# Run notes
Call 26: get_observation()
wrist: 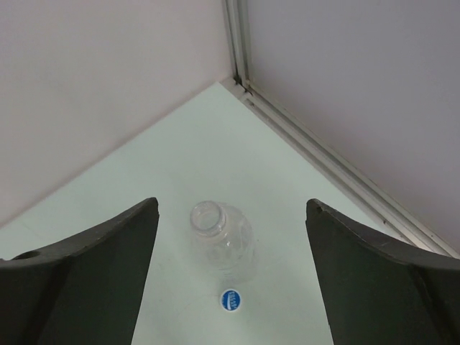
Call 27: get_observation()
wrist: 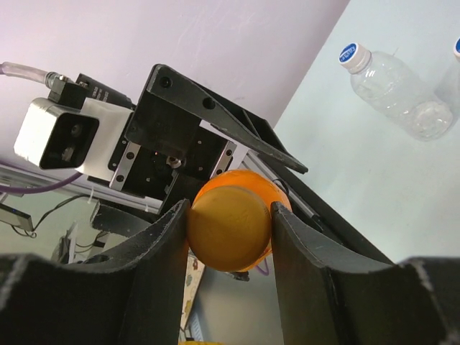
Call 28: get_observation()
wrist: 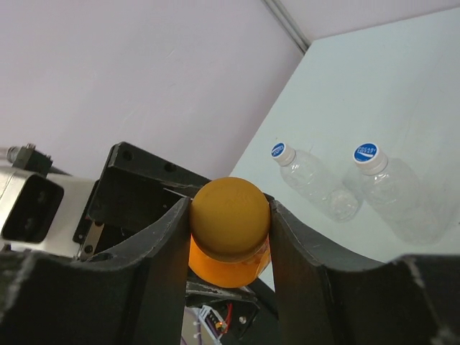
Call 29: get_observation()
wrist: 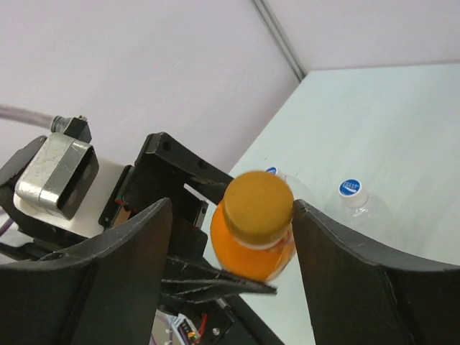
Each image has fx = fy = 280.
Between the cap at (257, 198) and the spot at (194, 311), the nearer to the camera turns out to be the cap at (257, 198).
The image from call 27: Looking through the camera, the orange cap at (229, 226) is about 0.124m away.
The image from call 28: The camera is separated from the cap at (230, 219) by 0.129m.
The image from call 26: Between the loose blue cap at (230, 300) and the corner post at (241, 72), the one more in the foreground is the loose blue cap.
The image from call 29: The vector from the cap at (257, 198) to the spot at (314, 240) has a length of 0.046m.
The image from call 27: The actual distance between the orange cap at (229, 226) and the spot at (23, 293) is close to 0.093m.
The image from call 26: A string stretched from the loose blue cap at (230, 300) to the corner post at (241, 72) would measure 0.425m.
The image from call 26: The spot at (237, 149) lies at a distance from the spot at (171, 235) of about 0.175m.
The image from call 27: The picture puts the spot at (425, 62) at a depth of 0.480m.
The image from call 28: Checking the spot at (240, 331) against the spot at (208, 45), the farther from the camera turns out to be the spot at (208, 45).
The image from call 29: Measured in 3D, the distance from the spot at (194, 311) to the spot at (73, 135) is 0.540m.
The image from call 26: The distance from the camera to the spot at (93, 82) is 0.406m.
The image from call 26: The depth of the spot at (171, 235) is 0.427m.
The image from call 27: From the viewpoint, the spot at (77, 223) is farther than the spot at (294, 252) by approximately 0.606m.
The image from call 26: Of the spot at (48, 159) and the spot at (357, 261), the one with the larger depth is the spot at (48, 159).
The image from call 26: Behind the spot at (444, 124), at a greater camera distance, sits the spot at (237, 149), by 0.178m.
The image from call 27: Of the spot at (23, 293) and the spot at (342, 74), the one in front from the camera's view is the spot at (23, 293).
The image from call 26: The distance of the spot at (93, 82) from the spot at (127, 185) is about 0.169m.
